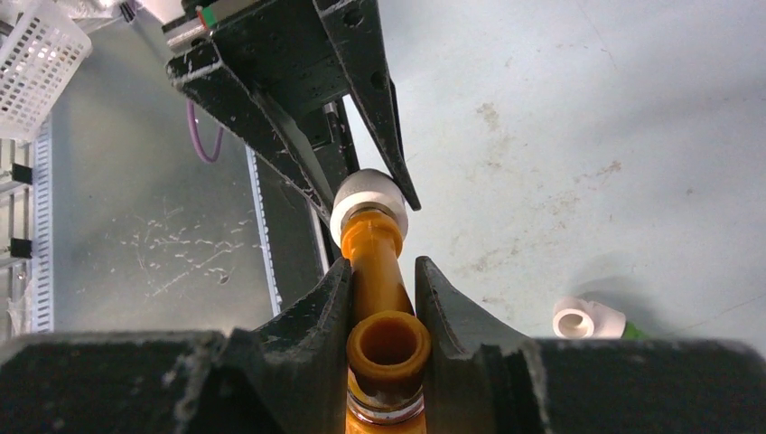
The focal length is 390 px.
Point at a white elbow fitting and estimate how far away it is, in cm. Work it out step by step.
Position in the image: (586, 320)
Endpoints: (554, 317), (625, 317)
Apparent size = 625 − 554 = 71 px
True size ≈ 6.5 cm
Distance = focal length × true size ÷ apparent size = 390 × 6.5 ÷ 71 = 35.7 cm
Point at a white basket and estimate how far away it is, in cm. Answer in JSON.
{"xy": [46, 47], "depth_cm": 57.5}
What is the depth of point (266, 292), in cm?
46.8
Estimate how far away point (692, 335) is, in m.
0.357
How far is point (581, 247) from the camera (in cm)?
39.7
